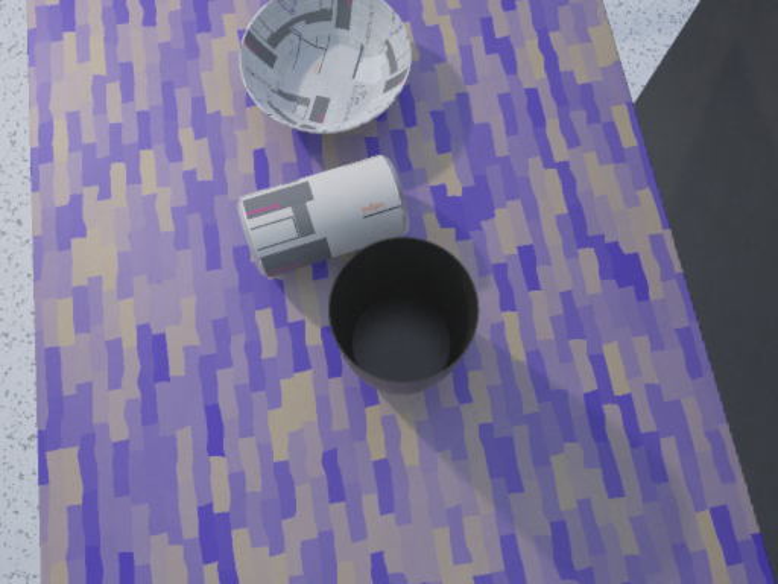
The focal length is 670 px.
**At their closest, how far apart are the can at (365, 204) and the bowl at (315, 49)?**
3 cm

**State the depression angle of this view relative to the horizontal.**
75°

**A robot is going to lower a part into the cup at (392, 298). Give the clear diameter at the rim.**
9 cm

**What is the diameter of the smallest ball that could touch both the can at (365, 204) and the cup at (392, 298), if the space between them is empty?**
3 cm

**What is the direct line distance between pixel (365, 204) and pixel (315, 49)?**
19 cm

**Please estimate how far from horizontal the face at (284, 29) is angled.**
52°

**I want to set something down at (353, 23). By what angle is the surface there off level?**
51°

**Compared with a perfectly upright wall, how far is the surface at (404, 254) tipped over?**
1°

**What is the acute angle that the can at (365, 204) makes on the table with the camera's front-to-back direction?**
73°

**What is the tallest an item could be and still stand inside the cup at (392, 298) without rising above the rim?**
11 cm

